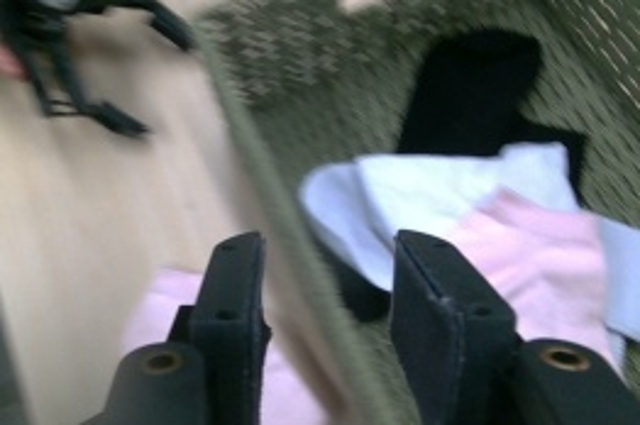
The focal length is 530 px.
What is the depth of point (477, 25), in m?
0.379
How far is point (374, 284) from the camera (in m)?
0.326
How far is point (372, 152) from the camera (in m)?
0.360
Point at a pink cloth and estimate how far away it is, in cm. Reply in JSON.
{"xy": [533, 247], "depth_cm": 30.1}
